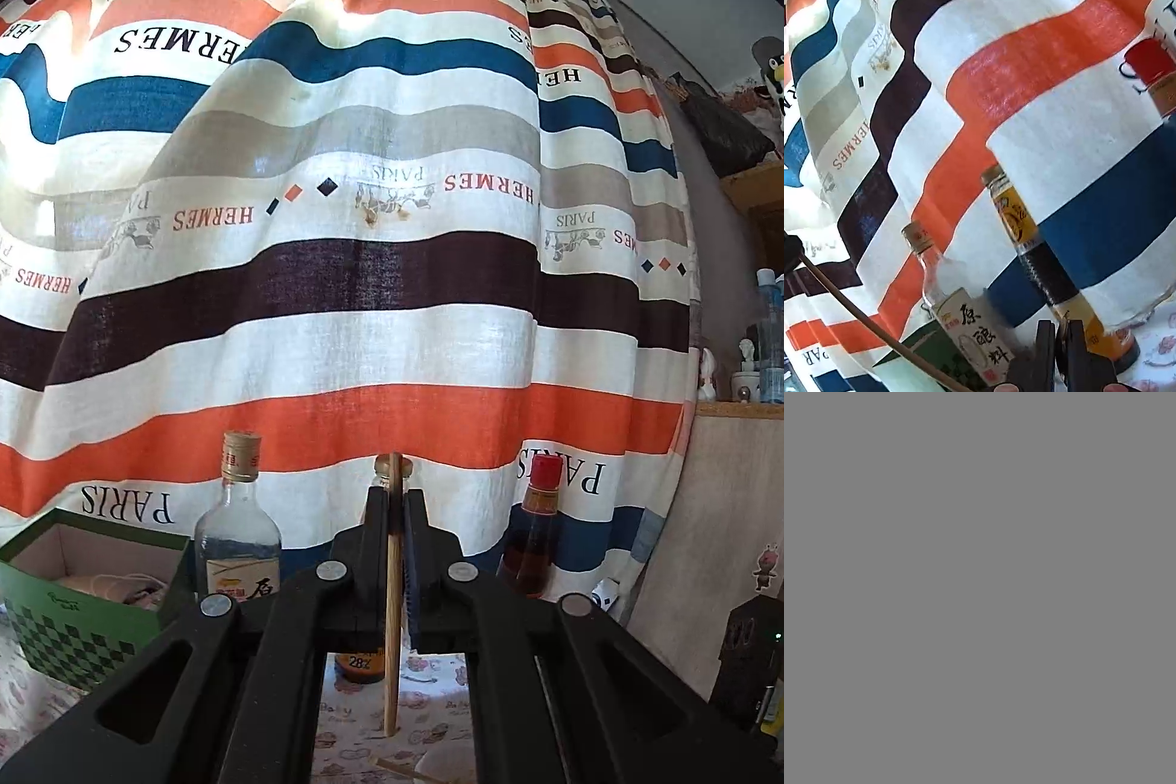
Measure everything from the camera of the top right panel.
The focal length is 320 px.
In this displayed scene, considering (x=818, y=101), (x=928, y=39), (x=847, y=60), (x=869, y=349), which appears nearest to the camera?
(x=928, y=39)

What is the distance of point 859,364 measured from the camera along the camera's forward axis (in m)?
0.536

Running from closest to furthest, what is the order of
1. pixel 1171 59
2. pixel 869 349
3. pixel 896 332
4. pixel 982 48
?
pixel 1171 59 < pixel 982 48 < pixel 896 332 < pixel 869 349

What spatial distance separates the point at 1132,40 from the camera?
229 millimetres

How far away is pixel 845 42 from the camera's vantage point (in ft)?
1.355

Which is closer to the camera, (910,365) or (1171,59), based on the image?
(1171,59)

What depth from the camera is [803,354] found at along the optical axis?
65.4 centimetres

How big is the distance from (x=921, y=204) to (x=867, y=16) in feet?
0.937

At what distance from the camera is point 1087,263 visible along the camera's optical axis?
8.86 inches

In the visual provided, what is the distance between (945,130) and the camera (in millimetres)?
357

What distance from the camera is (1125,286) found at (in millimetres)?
212

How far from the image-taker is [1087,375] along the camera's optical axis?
0.075 metres

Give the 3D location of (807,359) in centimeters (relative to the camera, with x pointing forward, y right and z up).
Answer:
(65.2, -48.1, -38.2)

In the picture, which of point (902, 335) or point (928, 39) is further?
point (902, 335)

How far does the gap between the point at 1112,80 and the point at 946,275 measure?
264 millimetres

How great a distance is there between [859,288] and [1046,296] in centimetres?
44.7

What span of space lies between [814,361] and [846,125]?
1.930 ft

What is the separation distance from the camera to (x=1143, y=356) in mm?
257

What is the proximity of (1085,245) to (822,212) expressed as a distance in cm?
61.2

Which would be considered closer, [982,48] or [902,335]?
[982,48]

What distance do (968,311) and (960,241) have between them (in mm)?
86

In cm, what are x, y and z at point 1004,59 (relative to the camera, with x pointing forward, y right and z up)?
(23.9, 1.4, 11.1)

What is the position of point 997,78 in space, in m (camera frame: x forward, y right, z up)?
(0.238, 0.010, 0.093)
